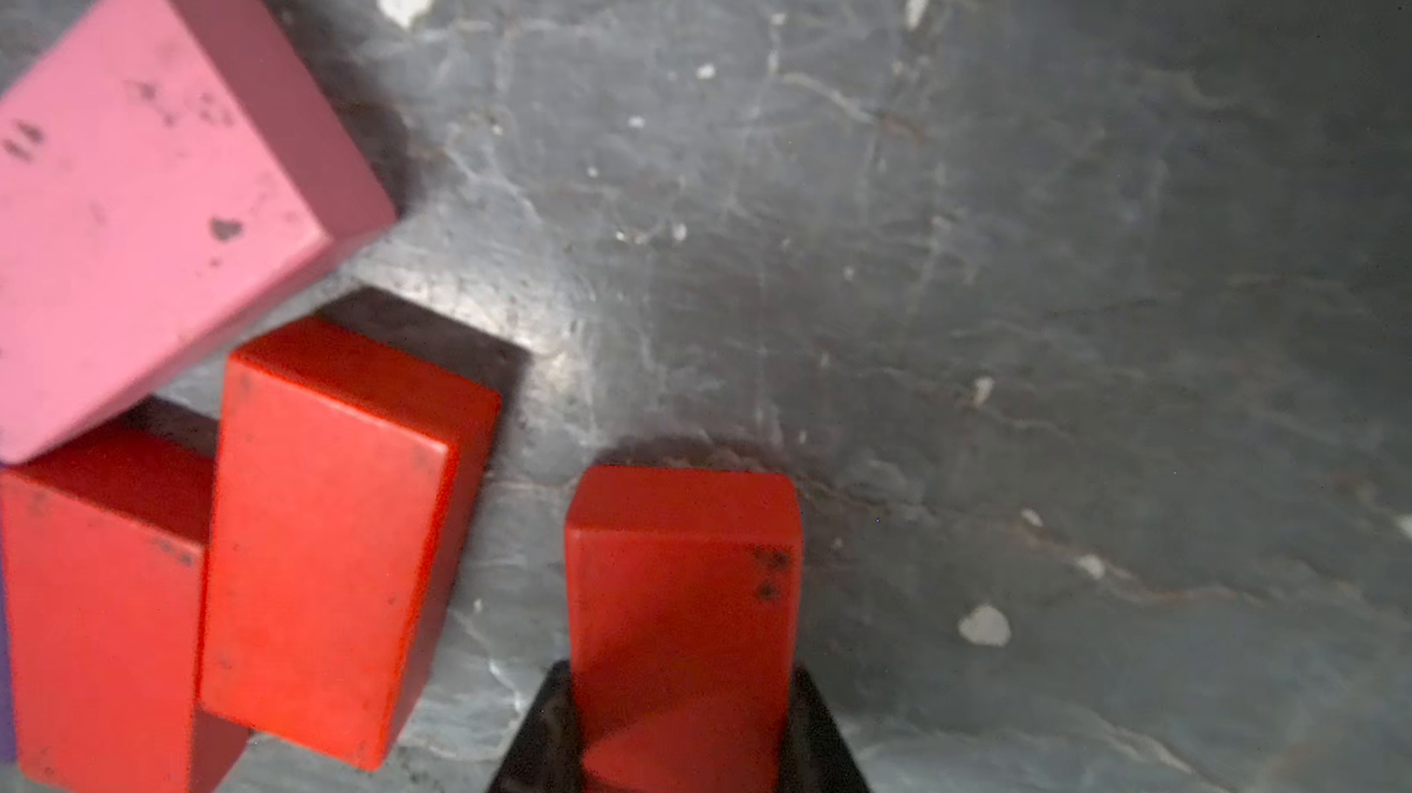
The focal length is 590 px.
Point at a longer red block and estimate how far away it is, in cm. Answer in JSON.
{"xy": [356, 437], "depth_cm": 7.2}
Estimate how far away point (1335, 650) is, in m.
0.086
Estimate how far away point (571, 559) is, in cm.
7.3
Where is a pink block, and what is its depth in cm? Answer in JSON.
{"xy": [158, 186], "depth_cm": 6.3}
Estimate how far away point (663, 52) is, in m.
0.068
